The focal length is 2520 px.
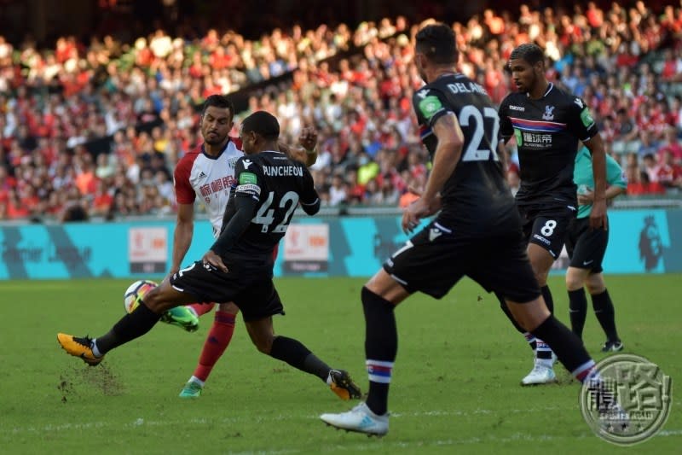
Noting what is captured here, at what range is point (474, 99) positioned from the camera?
46.1 feet

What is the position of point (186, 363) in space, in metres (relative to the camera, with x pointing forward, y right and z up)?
(22.77, -1.40, -1.23)

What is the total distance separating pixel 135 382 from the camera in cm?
1997

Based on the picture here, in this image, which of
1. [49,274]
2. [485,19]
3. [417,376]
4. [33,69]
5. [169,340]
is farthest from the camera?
[33,69]

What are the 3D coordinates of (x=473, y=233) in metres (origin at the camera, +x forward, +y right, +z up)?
(13.91, 0.73, -0.03)

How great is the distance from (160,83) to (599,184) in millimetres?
47527

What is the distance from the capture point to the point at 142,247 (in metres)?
48.0

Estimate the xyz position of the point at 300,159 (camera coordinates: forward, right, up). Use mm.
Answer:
(18219, -293, 494)

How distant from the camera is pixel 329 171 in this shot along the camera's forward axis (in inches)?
2029

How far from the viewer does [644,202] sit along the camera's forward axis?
42.9m

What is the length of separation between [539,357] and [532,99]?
201 cm

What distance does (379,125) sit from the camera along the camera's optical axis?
5287 cm

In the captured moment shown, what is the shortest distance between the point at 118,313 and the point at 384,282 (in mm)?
19568

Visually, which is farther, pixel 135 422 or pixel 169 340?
pixel 169 340

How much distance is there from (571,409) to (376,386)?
263 cm

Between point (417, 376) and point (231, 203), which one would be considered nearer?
point (231, 203)

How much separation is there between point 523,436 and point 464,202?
1.37 m

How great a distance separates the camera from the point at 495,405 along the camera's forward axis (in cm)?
1670

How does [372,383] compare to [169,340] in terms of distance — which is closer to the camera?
[372,383]

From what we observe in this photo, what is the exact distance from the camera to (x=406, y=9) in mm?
70562

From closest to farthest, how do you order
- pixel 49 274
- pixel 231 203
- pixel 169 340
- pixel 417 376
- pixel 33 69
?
pixel 231 203 < pixel 417 376 < pixel 169 340 < pixel 49 274 < pixel 33 69

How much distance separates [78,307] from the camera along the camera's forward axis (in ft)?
115

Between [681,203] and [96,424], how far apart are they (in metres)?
27.3
